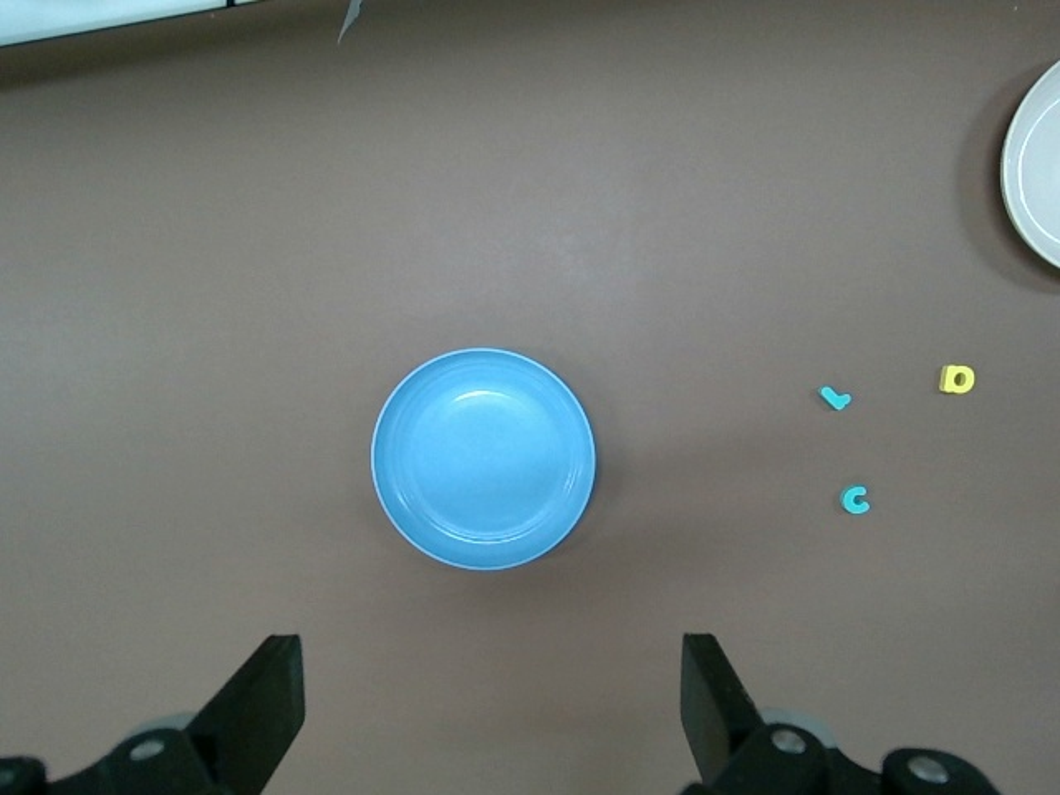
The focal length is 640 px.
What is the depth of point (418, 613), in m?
0.60
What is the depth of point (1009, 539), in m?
0.57
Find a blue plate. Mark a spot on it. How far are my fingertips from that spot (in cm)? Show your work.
Where the fingertips would meet: at (494, 647), depth ≈ 16.4 cm
Blue plate: at (484, 454), depth ≈ 58.1 cm
Forward = object depth - fingertip depth = 58.1 - 16.4 = 41.7 cm
Right of the fingertips ≈ -3.5 cm
Down from the fingertips ≈ -1.7 cm
Distance = sqrt(forward^2 + right^2 + down^2) = sqrt(41.7^2 + (-3.5)^2 + (-1.7)^2) = 41.9 cm
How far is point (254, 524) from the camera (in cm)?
60.2
